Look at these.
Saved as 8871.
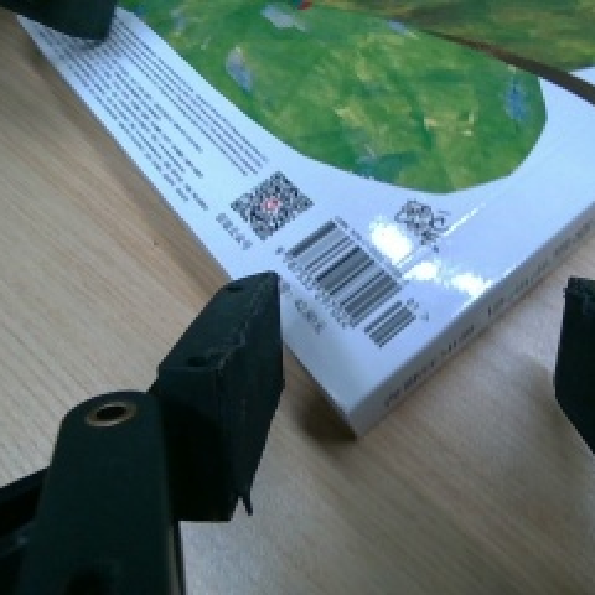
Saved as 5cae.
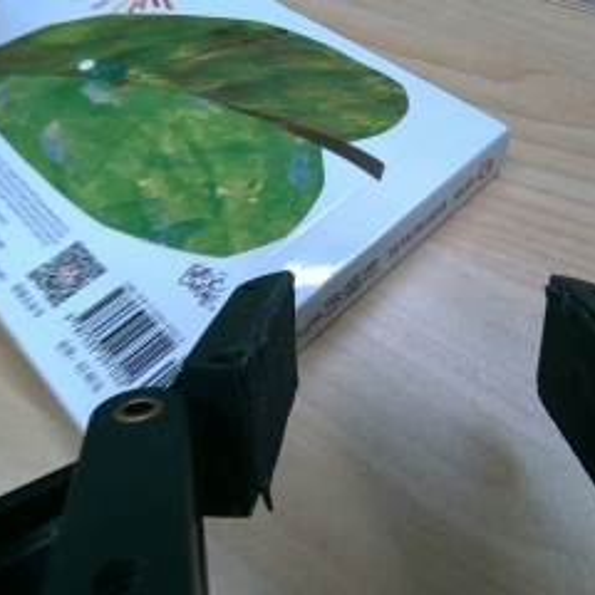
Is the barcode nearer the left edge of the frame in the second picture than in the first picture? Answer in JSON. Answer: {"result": "yes"}
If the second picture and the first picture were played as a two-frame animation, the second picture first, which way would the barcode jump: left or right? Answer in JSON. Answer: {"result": "right"}
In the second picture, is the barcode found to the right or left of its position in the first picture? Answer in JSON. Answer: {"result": "left"}
